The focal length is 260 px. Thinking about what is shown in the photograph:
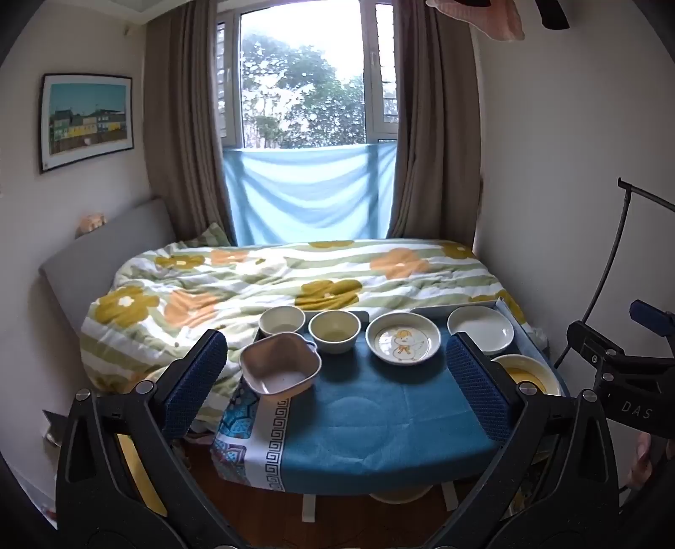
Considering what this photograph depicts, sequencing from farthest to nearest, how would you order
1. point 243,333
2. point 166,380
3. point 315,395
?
point 243,333 > point 315,395 > point 166,380

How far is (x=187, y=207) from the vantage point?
1.41 metres

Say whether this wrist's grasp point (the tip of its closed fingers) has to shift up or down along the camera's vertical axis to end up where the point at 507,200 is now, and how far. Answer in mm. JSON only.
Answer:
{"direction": "up", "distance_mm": 331}

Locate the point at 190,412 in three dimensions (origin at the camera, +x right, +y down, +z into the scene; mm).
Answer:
(-55, 56, 72)

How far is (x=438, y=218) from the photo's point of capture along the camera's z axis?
1441 mm

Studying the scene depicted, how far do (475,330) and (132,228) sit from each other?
5.079 feet

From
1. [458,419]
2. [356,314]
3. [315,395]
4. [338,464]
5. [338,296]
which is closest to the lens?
[338,464]

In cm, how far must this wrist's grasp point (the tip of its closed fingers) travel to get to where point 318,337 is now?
43.7

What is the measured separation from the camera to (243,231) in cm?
159.1

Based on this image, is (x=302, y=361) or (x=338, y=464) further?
(x=302, y=361)

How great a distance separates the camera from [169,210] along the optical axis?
4.454 feet

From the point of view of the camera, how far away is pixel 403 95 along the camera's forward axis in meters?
1.10

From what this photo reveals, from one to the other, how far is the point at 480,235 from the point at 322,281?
3.189 feet

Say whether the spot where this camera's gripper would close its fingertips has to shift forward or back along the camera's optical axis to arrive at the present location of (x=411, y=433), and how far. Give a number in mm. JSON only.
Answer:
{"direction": "forward", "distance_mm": 207}

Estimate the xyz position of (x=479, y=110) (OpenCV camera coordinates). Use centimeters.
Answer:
(76.1, -82.0, 106.8)

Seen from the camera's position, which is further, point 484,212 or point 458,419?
point 484,212

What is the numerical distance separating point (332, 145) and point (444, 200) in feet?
2.42

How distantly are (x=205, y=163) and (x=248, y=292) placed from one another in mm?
829

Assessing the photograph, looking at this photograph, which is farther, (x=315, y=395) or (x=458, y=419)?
(x=315, y=395)

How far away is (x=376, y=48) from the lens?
1074 millimetres

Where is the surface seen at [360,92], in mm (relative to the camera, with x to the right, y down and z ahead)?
(123, -980, 1262)

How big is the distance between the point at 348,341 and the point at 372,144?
4.097 feet

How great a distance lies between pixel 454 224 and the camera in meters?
1.43

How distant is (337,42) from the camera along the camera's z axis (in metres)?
1.10

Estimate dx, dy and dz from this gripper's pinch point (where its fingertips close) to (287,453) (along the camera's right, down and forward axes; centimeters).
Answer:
(-8.0, 26.2, 18.5)

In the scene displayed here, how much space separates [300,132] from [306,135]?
0.04m

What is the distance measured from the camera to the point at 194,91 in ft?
3.41
